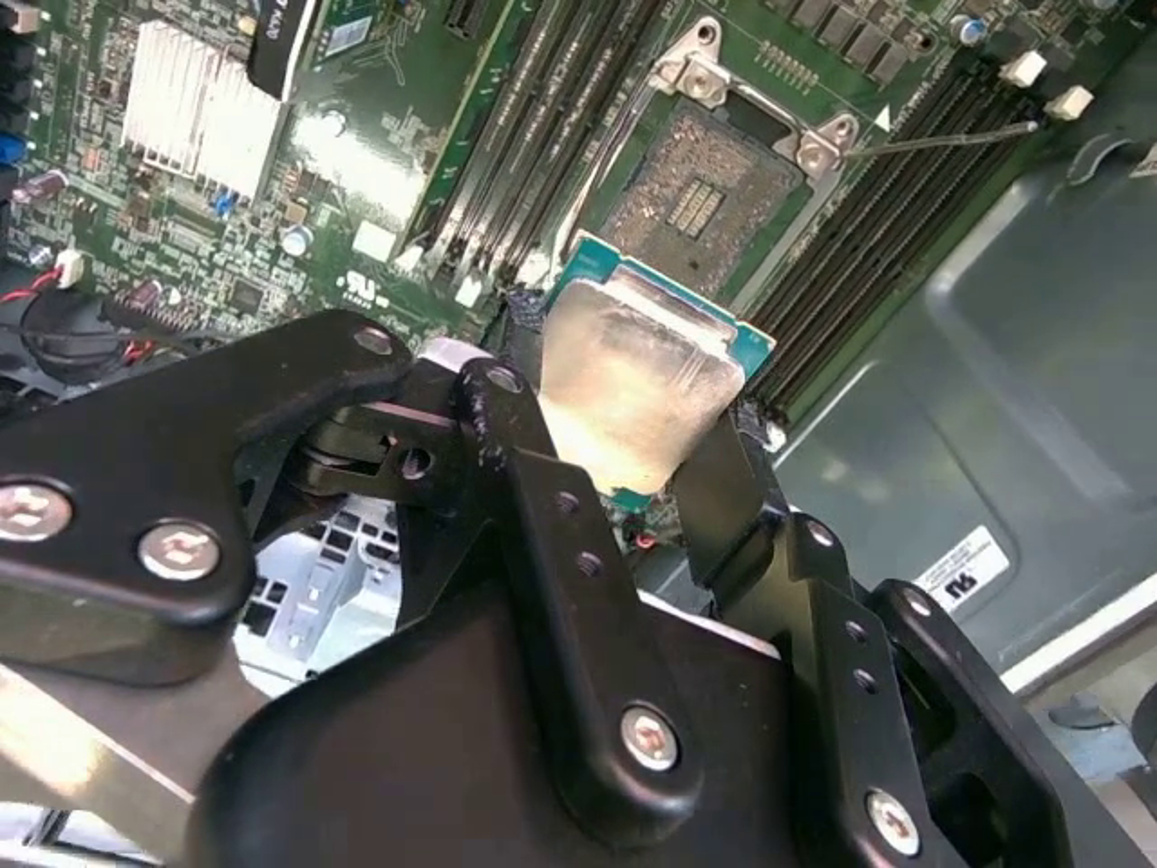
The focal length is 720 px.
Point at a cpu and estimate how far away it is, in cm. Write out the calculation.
Position in the image: (637, 378)
Edges: (541, 330), (706, 428)
Size in the image = √((706 - 541)² + (428 - 330)²) = 192 px
Real size ≈ 4.0 cm
Distance from the camera = focal length · real size / size in the image = 720 · 4.0 / 192 = 15.0 cm
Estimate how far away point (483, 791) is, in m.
0.058
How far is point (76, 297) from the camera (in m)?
0.275
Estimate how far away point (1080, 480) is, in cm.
18.2
